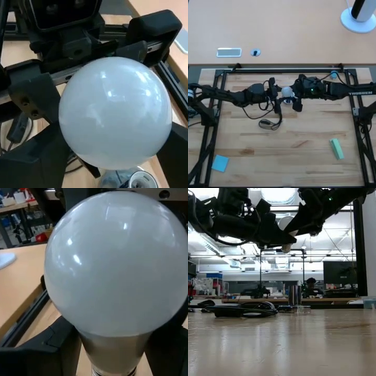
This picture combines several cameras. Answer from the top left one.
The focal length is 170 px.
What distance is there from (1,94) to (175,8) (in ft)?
3.053

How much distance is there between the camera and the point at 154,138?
7.5cm

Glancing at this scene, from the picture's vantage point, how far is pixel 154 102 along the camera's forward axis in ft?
0.243

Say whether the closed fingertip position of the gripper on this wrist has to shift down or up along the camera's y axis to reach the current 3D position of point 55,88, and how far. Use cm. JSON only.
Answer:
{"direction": "up", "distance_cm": 2.2}

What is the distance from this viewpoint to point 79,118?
0.245 feet

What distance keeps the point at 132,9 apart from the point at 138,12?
0.160 feet

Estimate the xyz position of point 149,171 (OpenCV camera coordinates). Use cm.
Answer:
(10.0, 14.2, 30.6)

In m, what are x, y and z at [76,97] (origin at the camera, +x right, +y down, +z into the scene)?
(-0.008, 0.002, 0.077)

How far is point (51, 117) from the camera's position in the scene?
121 millimetres

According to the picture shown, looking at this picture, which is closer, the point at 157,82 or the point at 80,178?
the point at 157,82

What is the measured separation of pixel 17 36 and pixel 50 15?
43.3 centimetres

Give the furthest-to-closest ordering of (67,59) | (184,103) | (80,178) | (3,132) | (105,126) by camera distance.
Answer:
(184,103), (3,132), (80,178), (67,59), (105,126)

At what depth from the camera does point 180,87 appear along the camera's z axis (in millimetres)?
488

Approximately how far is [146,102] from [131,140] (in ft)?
0.057

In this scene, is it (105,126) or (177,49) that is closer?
(105,126)

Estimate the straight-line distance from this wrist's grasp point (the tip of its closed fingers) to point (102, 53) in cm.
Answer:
6.5

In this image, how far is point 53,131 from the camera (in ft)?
0.267

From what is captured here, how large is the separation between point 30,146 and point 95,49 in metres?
0.095

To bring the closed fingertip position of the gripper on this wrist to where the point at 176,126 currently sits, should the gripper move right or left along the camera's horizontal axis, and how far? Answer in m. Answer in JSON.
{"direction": "right", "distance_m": 0.028}

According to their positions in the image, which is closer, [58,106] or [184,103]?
[58,106]

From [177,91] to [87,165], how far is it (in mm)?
392

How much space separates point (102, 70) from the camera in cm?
7.8

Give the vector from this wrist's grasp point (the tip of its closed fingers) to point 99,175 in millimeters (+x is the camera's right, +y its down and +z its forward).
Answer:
(-11, 35, 2)

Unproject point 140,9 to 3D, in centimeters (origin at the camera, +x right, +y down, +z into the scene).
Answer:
(20.5, -37.3, 74.2)

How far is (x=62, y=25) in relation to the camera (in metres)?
0.123

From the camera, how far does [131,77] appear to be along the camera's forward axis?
0.076m

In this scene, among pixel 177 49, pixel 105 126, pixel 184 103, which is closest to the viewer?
pixel 105 126
